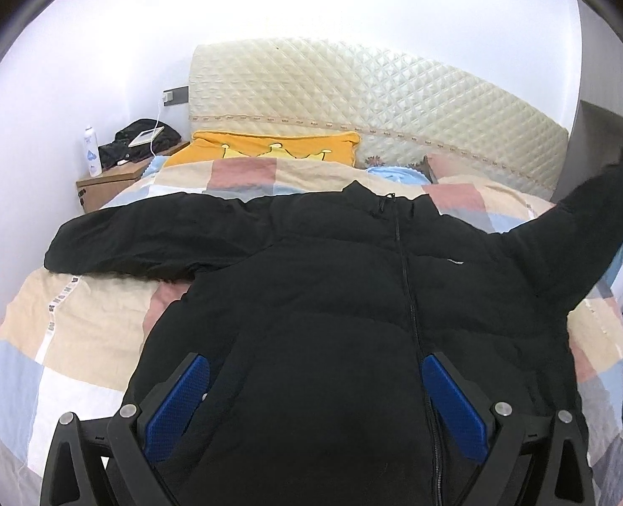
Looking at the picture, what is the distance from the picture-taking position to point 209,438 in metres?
0.150

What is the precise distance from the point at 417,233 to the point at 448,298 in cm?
16.9

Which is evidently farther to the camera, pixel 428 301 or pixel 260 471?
pixel 428 301

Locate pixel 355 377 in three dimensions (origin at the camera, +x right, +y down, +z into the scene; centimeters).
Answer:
(4.0, 11.2, 21.2)

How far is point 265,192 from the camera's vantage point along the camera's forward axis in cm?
61.7

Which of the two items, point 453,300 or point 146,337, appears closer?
point 146,337

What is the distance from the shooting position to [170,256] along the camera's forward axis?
0.353m

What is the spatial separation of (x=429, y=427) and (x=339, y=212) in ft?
1.255

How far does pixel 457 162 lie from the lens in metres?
0.842

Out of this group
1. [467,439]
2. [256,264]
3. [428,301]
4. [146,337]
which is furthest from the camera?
[256,264]

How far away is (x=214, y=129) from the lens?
918 millimetres

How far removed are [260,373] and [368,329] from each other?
12.3 cm

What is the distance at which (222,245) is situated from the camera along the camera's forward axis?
377 mm

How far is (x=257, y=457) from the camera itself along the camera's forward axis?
0.141 meters

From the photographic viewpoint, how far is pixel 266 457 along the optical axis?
0.465 ft

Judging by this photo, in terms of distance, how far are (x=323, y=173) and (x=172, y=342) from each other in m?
0.553

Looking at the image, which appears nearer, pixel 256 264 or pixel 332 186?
pixel 256 264

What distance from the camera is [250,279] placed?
0.324 meters

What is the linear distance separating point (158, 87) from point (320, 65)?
796 mm

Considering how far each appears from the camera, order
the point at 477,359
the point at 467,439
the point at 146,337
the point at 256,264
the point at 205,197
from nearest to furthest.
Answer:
the point at 467,439 < the point at 477,359 < the point at 146,337 < the point at 256,264 < the point at 205,197

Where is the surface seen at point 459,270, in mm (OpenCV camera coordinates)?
(243, 24, 374)

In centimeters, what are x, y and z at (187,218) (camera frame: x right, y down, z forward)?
(-20.8, -6.2, 39.9)

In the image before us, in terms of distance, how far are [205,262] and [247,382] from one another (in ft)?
0.630
